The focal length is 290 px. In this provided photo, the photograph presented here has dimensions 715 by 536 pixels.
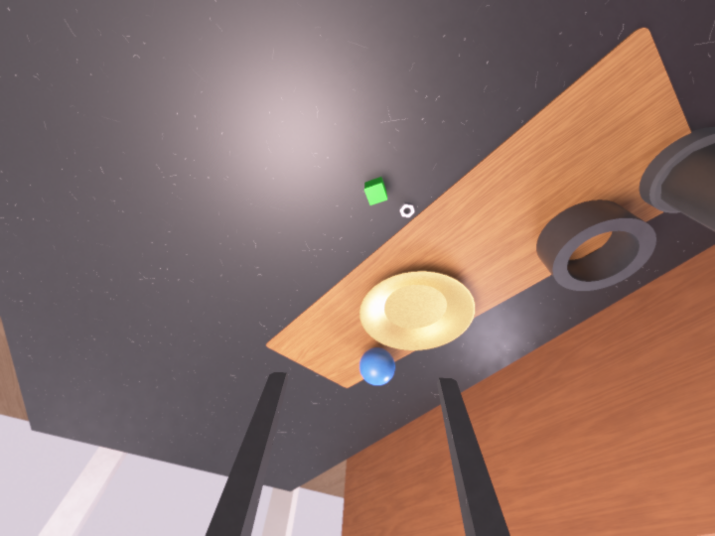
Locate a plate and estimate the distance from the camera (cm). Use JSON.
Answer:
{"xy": [417, 311], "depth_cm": 48.5}

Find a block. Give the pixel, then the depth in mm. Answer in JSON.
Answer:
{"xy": [375, 191], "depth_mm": 342}

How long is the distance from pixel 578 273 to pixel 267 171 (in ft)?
1.41

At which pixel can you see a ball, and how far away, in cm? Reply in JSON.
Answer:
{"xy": [376, 366], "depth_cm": 50.6}

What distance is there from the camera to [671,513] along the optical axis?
0.48 metres

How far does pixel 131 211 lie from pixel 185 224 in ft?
0.24

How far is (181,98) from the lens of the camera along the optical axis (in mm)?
313

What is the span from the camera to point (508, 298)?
46.5 cm

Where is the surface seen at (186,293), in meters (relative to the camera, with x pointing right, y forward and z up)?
(-0.296, 0.496, -0.044)

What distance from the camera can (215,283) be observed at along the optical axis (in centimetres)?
47.8

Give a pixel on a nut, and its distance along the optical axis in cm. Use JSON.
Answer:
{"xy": [406, 212], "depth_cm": 37.8}

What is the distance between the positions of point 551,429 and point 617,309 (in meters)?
0.32

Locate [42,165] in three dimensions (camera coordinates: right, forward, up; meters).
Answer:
(-0.403, 0.367, 0.131)

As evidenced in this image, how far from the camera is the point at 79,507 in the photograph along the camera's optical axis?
4.235ft

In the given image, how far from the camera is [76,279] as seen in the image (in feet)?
1.61

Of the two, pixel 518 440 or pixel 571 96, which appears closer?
pixel 571 96

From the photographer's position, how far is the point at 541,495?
0.64 m

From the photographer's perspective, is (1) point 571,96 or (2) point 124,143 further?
(2) point 124,143

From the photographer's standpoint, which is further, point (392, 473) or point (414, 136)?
point (392, 473)

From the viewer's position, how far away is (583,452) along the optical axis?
61.4 centimetres

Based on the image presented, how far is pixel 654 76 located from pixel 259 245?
481 mm
